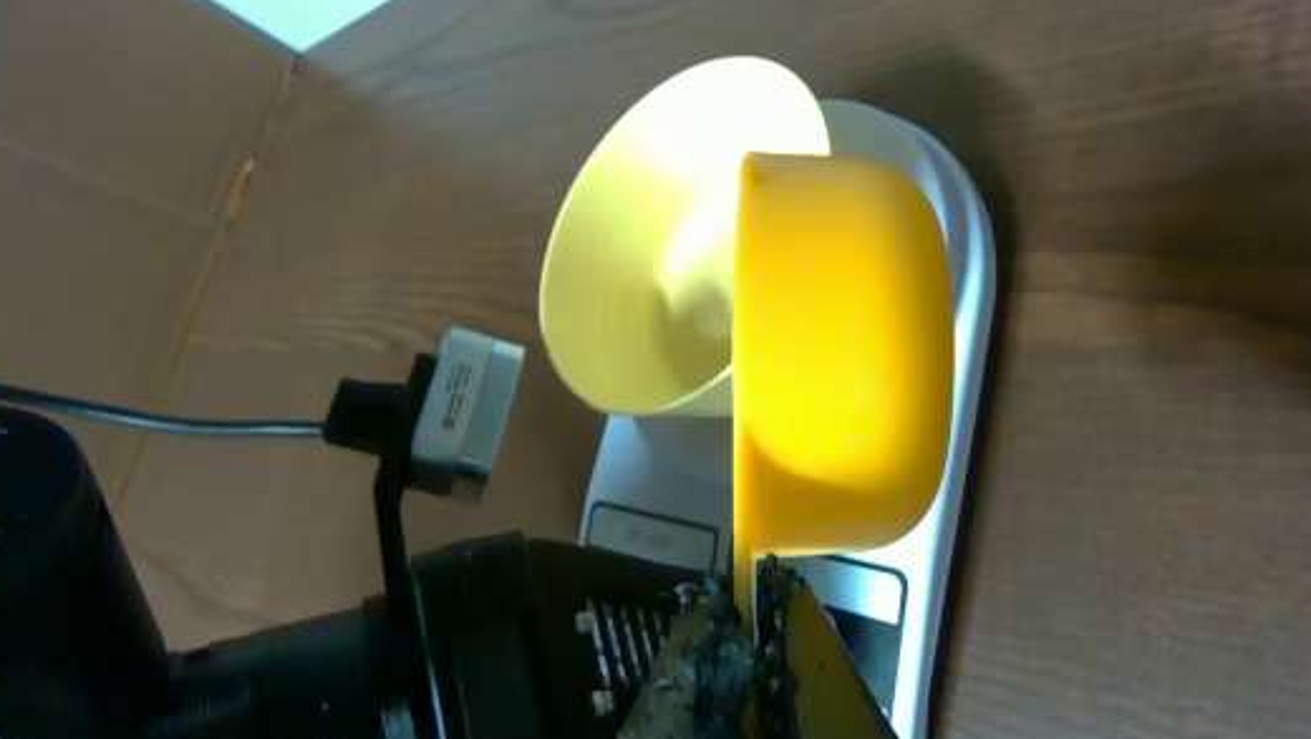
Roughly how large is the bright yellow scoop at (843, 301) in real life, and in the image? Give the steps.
Physical size ~ 5.2 cm
Edges: (843, 160), (843, 551)
Size in pixels = 551 - 160 = 391 px
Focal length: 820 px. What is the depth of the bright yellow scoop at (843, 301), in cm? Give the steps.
Distance = focal length * physical size / size in pixels = 820 * 5.2 / 391 = 10.9 cm
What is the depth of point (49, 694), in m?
0.144
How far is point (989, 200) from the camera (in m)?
0.283
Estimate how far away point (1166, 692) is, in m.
0.204
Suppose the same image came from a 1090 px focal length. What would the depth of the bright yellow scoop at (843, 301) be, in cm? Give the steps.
Distance = focal length * physical size / size in pixels = 1090 * 5.2 / 391 = 14.5 cm
